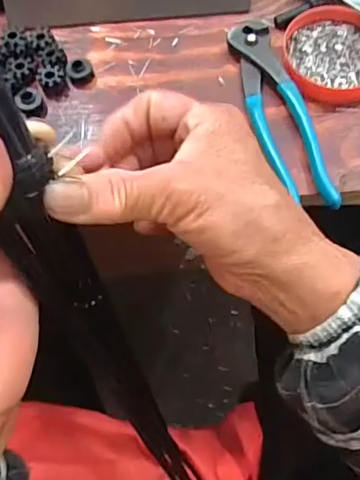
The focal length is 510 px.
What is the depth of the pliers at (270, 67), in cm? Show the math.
Edge pixels: (258, 20), (330, 207)
Actual size across the view ≈ 14.4 cm
Apparent size = sqrt((330 - 258)^2 + (207 - 20)^2) = 200 px
Distance from the camera = focal length * actual size / apparent size = 510 * 14.4 / 200 = 36.7 cm
